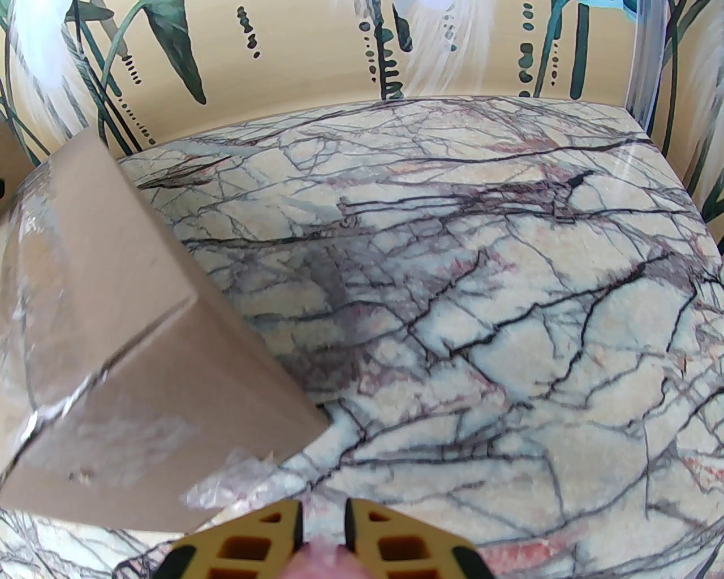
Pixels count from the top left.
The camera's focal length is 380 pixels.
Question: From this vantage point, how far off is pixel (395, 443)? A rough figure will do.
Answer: roughly 22 cm

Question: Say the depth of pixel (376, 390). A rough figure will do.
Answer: roughly 24 cm

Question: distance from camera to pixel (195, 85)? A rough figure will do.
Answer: roughly 46 cm

